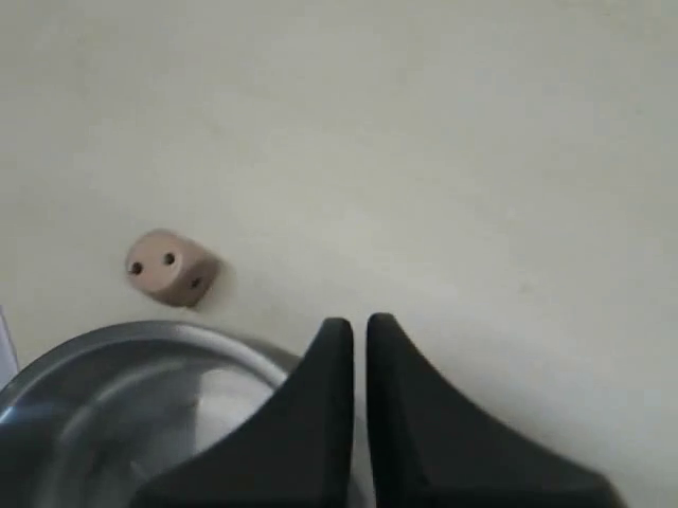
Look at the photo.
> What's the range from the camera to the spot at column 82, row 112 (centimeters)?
~29.8 cm
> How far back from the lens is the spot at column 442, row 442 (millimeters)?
~65 mm
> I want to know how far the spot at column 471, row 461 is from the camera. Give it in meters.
~0.060 m
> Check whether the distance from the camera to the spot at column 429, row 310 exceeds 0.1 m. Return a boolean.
true
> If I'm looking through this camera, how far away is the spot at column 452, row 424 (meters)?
~0.071 m
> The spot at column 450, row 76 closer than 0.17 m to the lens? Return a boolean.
false
